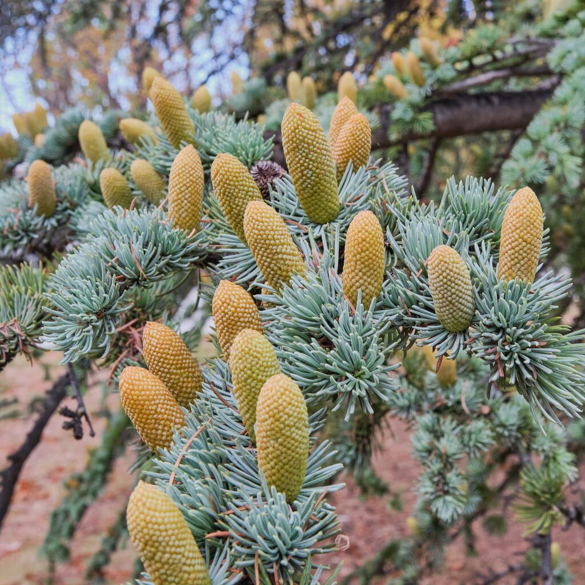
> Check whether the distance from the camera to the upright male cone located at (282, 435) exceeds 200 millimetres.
yep
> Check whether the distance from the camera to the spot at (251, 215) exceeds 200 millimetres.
yep
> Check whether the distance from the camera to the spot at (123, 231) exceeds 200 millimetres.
yep
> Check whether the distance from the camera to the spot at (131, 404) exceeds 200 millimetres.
yep
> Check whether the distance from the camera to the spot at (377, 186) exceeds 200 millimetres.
yep
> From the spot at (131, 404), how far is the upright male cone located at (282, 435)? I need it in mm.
70 millimetres or so.
